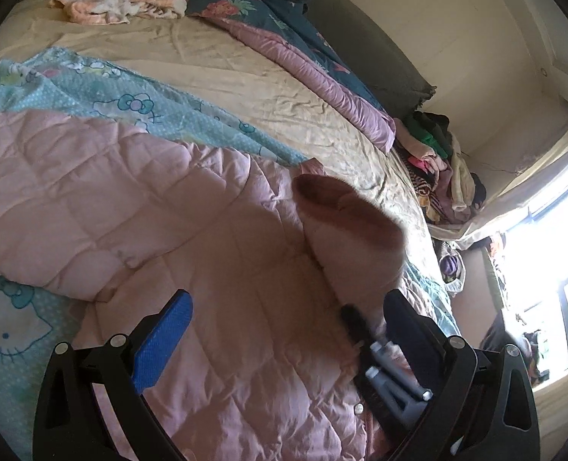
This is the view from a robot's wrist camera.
Q: Estimate the distance between the camera and the pink quilted jacket at (142, 198). Reply in plain English.
A: The pink quilted jacket at (142, 198) has a depth from the camera of 0.167 metres.
Q: Estimate the distance between the camera and the spot at (331, 270). Reply in plain English.
A: The spot at (331, 270) has a depth from the camera of 0.243 metres.
Q: Estimate the distance between the camera and the turquoise sheet at (108, 89). Reply in plain English.
A: The turquoise sheet at (108, 89) has a depth from the camera of 0.202 metres.
Q: Estimate the distance between the camera and the spot at (440, 229). Reply in plain English.
A: The spot at (440, 229) has a depth from the camera of 1.514 metres.
Q: Estimate the distance between the camera and the spot at (378, 92). Reply in plain English.
A: The spot at (378, 92) has a depth from the camera of 1.457 metres.
Q: Estimate the distance between the camera and the spot at (465, 161). Reply in plain English.
A: The spot at (465, 161) has a depth from the camera of 1.823 metres.
Q: How far is the pink quilted jacket at (142, 198) from the turquoise sheet at (108, 89)? Reply in plain English.
A: The distance of the pink quilted jacket at (142, 198) from the turquoise sheet at (108, 89) is about 0.203 metres.
Q: Depth estimate for the spot at (347, 288), please. Reply in plain English.
A: The photo places the spot at (347, 288) at a depth of 0.230 metres.
